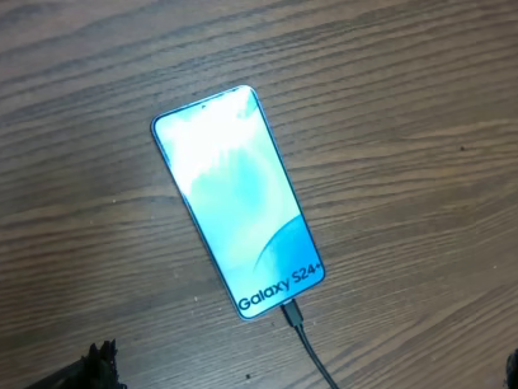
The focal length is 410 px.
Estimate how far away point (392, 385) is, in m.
0.38
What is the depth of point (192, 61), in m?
0.28
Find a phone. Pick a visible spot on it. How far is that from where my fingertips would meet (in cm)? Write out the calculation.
Where the fingertips would meet: at (310, 375), depth ≈ 9.5 cm
Phone: at (213, 135), depth ≈ 28.4 cm
Ahead = object depth - fingertip depth = 28.4 - 9.5 = 18.9 cm
Right of the fingertips ≈ -6.8 cm
Down from the fingertips ≈ -9.8 cm
Total distance = √(ahead² + right² + down²) = √(18.9² + (-6.8)² + (-9.8)²) = 22.3 cm
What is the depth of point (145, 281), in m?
0.29
